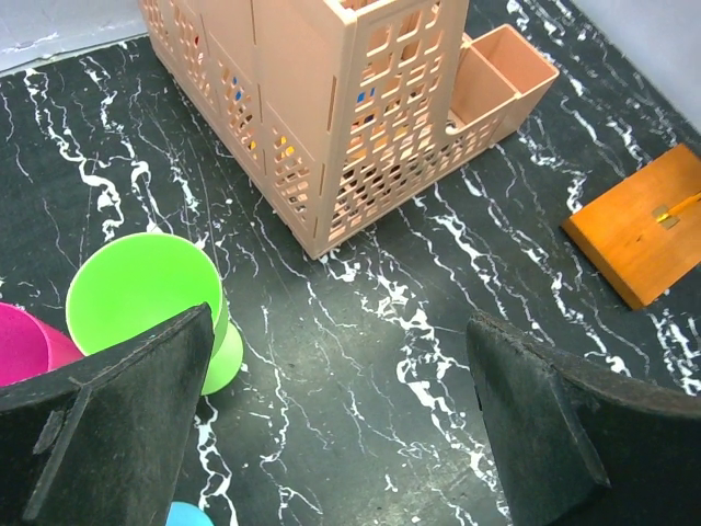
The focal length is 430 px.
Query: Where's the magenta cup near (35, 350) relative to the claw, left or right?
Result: left
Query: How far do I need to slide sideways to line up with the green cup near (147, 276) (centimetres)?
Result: left: 12.1 cm
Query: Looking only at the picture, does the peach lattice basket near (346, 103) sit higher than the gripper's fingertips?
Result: yes
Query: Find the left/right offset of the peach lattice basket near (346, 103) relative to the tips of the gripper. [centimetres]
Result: right: 0.3 cm
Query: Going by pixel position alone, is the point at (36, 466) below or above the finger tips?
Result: below
